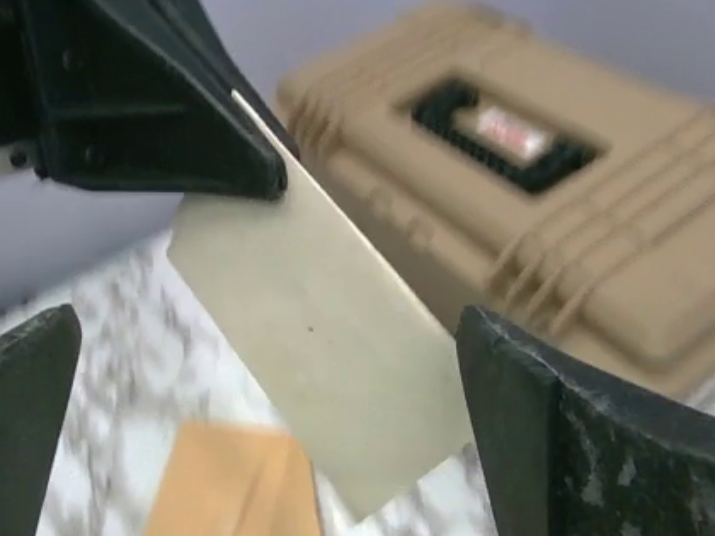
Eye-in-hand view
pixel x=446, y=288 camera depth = 0.535 m
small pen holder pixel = not in frame
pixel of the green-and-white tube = can't see any green-and-white tube
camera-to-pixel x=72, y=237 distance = 0.815 m
